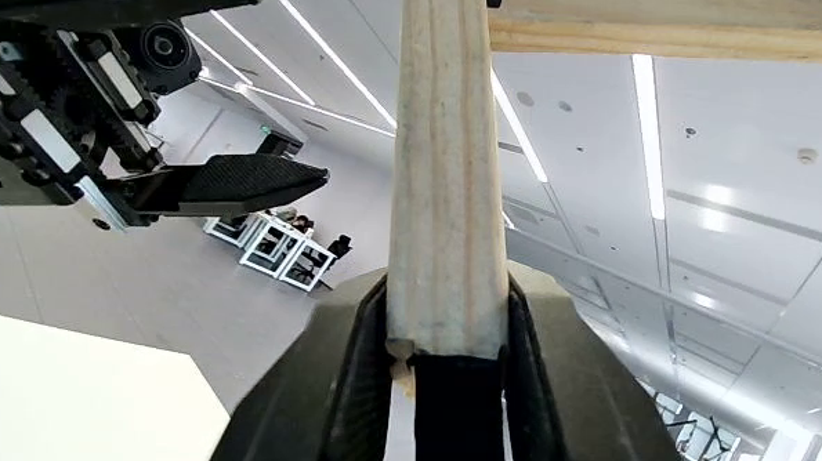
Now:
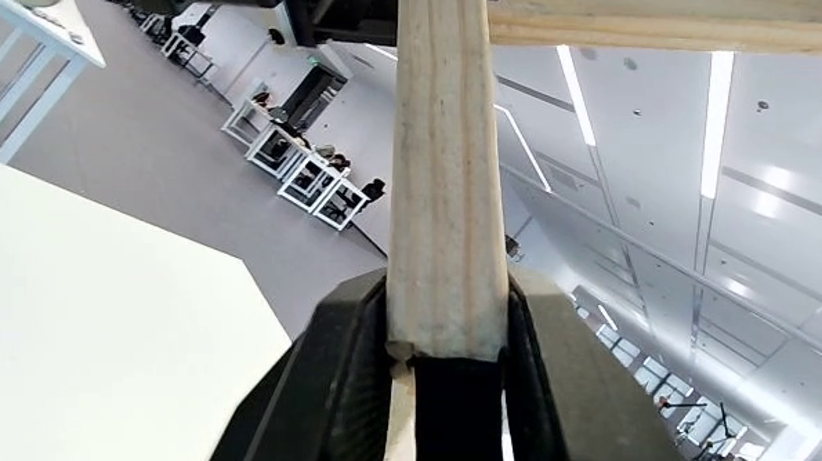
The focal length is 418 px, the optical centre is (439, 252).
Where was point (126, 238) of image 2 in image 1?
[55, 355]
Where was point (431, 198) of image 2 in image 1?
moved
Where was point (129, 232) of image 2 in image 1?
[58, 348]
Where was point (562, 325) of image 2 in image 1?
on the gripper
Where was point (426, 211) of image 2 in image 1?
moved
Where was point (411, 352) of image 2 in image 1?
on the gripper
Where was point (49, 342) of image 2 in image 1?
out of view
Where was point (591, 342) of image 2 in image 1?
on the gripper
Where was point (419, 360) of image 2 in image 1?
on the gripper
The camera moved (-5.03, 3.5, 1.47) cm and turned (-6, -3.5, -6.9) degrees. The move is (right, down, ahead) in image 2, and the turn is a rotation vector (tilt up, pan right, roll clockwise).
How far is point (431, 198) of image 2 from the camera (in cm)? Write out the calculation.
In image 1: it moved, so can't triangulate
Estimated depth ≈ 8.4 cm
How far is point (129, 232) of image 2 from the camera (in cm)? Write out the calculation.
In image 1: (58, 348)
Lens distortion: small
Corrected for the turn = (58, 348) rotated by (6, 3.5, 6.9) degrees = (101, 258)
Parallax in x = 101 - 129 = -28 px
Pixels from centre = 101 - 439 = -338 px
Depth = (focal length * move right - pixels from centre * move ahead) / parallax = (418 * (-5.03) - (-338) * 1.47) / (-28) = (-2102.54 - (-496.86)) / (-28) = -1605.68 / (-28) = 57.3 cm
